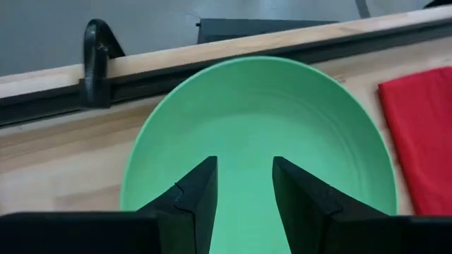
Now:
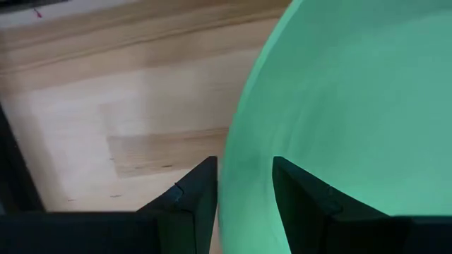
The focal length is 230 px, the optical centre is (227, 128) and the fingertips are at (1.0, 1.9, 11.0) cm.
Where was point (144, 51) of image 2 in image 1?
[79, 144]
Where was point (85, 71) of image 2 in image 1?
[42, 158]
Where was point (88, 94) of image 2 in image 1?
[42, 171]
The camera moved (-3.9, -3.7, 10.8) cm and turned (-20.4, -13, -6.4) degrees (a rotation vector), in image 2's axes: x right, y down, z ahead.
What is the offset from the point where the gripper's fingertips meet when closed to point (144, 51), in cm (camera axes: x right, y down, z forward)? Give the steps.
In image 1: (79, 144)
Lens distortion: small
Without the rotation = (79, 144) rotated by (20.4, 13, 6.4) degrees = (143, 50)
Disparity in x = 143 - 144 = -1 px, too small to triangulate
Depth ≈ 11.3 cm
Right of the camera = (x - centre x) × depth / focal length = (144 - 227) × 11.3 / 230 = -4.1 cm
Down from the camera = (y - centre y) × depth / focal length = (51 - 128) × 11.3 / 230 = -3.8 cm
Offset = (right, down, depth) - fingertips = (-4.1, -3.8, 11.3) - (1.0, 1.9, 11.0) = (-5.1, -5.7, 0.3) cm
Is that point where the fingertips would close? no
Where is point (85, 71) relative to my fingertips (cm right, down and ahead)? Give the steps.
In image 1: (42, 158)
Lens distortion: small
Without the rotation = (42, 158) rotated by (20.4, 13, 6.4) degrees = (114, 60)
Disparity in x = 114 - 85 = 29 px
Pixels from centre = 114 - 227 = -113 px
Depth = (focal length × move right - pixels from centre × move ahead) / disparity = (230 × (-3.9) - (-113) × 10.8) / 29 = (-897 - (-1220.4)) / 29 = 323.4 / 29 = 11.2 cm
Right of the camera = (x - centre x) × depth / focal length = (85 - 227) × 11.2 / 230 = -6.9 cm
Down from the camera = (y - centre y) × depth / focal length = (71 - 128) × 11.2 / 230 = -2.8 cm
Offset = (right, down, depth) - fingertips = (-6.9, -2.8, 11.2) - (1.0, 1.9, 11.0) = (-7.9, -4.7, 0.2) cm
Is that point where the fingertips would close? no
